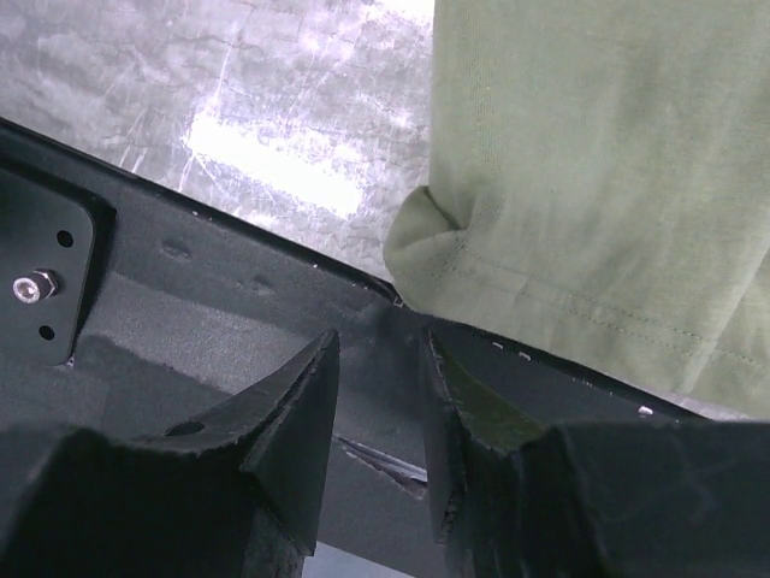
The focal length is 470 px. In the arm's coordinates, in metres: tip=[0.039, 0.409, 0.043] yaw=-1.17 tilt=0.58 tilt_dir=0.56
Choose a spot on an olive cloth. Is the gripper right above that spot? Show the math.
Olive cloth: pixel (586, 223)
Spot straight below the gripper: (389, 313)
Gap right in the picture ≈ 0.068 m
Gap up in the picture ≈ 0.034 m
Picture right, in the arm's axes = (cos(yaw), sin(yaw)) = (cos(-1.17), sin(-1.17)) = (0.390, -0.921)
Picture up, in the arm's axes = (-sin(yaw), cos(yaw)) = (0.921, 0.390)
Move = gap right × picture right + gap up × picture up = 0.068 × (0.390, -0.921) + 0.034 × (0.921, 0.390) = (0.058, -0.049) m
Target = tip + move = (0.039, 0.409) + (0.058, -0.049) = (0.097, 0.360) m
Length of the move = √(0.058² + (-0.049)²) = 0.076 m
Lined up (within 0.02 m)? 0.076 ≥ 0.02, so no
